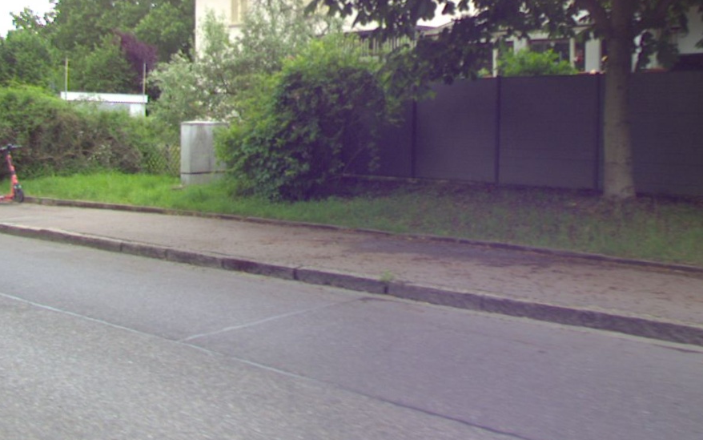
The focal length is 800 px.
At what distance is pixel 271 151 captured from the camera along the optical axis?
1361cm

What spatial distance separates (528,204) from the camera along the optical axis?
38.5 feet

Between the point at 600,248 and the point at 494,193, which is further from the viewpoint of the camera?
the point at 494,193

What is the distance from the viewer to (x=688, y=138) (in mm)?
11905

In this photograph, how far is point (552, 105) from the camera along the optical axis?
13292 millimetres

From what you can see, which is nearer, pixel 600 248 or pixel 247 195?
pixel 600 248

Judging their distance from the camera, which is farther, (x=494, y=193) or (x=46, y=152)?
(x=46, y=152)

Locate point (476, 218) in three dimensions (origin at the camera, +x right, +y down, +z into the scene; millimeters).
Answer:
(1734, -36, 11129)

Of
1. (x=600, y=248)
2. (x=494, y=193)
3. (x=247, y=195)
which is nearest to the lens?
(x=600, y=248)

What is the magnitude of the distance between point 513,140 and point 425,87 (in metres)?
2.23

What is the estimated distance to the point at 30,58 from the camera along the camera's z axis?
43.2 meters

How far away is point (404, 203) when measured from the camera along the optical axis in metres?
13.1

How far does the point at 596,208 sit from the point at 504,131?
10.9ft

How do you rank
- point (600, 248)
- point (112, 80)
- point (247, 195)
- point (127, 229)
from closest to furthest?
point (600, 248), point (127, 229), point (247, 195), point (112, 80)

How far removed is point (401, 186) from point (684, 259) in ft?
23.5

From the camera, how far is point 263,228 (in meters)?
12.2

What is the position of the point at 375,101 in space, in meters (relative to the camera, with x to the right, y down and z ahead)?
(0.43, -1.99, 13.64)

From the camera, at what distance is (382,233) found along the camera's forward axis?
35.9ft

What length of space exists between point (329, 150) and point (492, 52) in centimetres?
385

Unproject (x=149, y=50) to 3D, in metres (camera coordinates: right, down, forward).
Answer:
(-13.55, -11.04, 52.53)

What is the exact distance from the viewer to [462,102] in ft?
47.3

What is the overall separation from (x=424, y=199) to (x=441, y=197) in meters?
0.38

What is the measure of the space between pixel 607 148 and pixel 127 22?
64.4 meters
